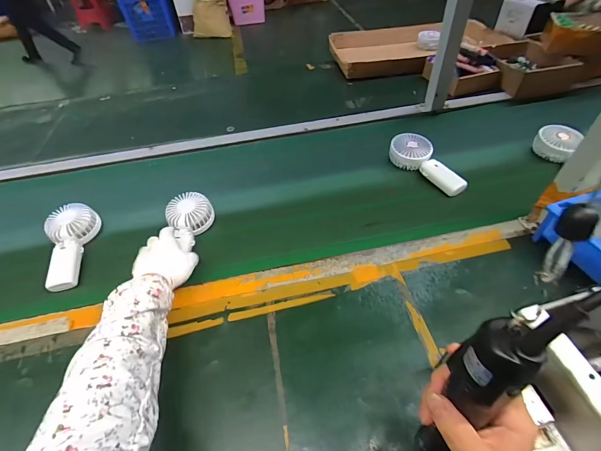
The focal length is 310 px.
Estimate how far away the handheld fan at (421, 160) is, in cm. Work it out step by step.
Edges: (391, 140), (467, 184)
Physical size ≈ 19.3 cm
Apparent size = √((467 - 391)² + (184 - 140)²) = 88 px
Distance from the camera = focal length × physical size / apparent size = 310 × 19.3 / 88 = 68.0 cm
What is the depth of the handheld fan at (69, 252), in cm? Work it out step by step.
Edges: (82, 203), (46, 289)
Physical size ≈ 17.6 cm
Apparent size = √((82 - 46)² + (289 - 203)²) = 93 px
Distance from the camera = focal length × physical size / apparent size = 310 × 17.6 / 93 = 58.7 cm
